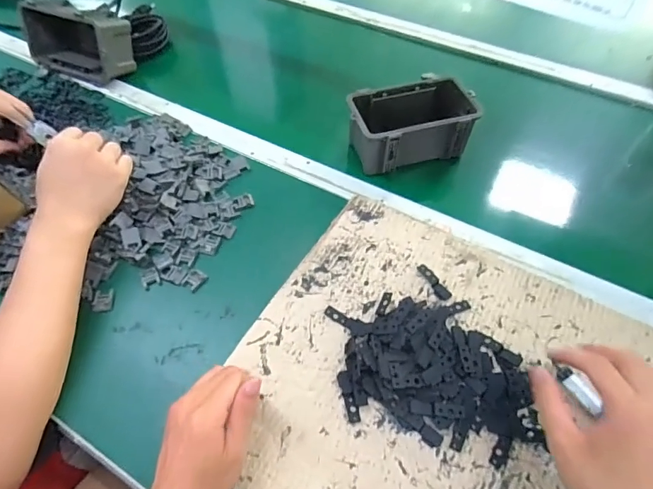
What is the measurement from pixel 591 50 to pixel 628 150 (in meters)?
0.254

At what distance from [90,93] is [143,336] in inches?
19.60

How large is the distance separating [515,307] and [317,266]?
0.236 meters

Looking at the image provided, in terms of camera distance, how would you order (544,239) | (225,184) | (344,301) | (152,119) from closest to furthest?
1. (344,301)
2. (225,184)
3. (152,119)
4. (544,239)

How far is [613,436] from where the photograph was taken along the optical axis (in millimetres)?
284

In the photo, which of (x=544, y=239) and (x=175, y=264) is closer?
(x=175, y=264)

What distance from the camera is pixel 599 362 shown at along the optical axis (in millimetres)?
314

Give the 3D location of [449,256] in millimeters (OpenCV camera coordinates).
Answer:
(155, 15, 510)

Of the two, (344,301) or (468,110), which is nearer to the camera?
(344,301)

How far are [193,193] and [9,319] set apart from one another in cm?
25.0

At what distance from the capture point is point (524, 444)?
0.383 m

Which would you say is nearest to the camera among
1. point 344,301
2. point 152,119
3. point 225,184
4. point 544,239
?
point 344,301

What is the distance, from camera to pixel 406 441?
388 millimetres

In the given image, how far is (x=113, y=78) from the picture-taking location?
27.55 inches

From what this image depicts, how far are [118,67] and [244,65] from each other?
171.1cm

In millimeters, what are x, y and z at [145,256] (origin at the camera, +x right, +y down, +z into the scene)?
(-225, 15, 503)

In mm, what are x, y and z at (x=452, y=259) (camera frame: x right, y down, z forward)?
(158, 19, 506)

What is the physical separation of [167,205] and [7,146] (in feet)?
0.837

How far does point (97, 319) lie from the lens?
1.534 ft

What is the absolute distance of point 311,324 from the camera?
0.454 metres

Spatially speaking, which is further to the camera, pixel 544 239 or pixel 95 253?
pixel 544 239

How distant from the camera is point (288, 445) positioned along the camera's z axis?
0.383 metres

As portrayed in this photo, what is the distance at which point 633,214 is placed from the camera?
1074mm
